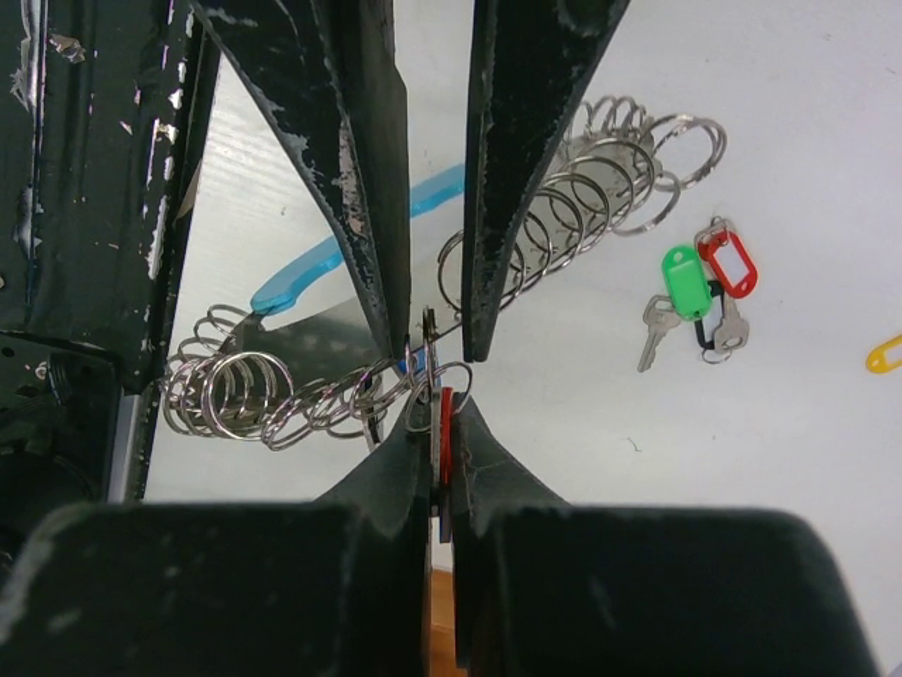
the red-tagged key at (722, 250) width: 0.022m
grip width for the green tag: 0.023m
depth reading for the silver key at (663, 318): 0.339m
